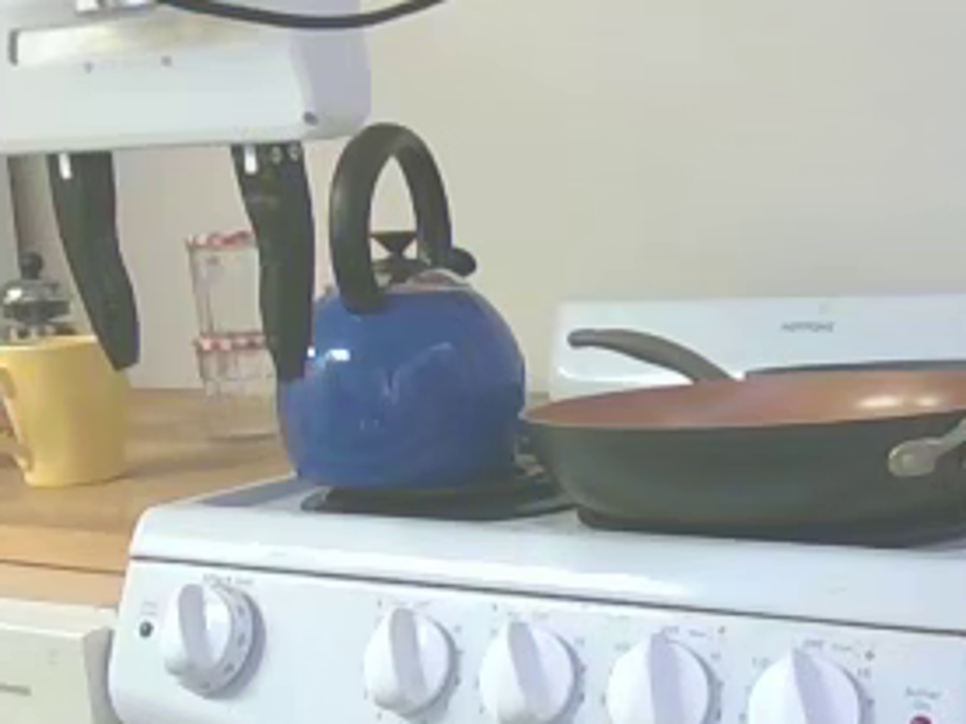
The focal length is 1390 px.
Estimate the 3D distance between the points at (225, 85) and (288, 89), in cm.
3.2
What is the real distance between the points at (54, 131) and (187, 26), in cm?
9.1
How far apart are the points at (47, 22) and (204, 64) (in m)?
0.09
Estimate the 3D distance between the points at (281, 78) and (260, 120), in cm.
2.0
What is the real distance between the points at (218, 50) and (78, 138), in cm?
9.2
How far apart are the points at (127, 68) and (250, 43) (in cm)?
6.8
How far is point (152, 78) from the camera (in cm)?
57.2
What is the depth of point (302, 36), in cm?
52.7
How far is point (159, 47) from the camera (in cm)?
56.7
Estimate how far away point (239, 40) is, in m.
0.55
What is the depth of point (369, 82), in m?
0.56
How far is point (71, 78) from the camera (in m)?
0.59
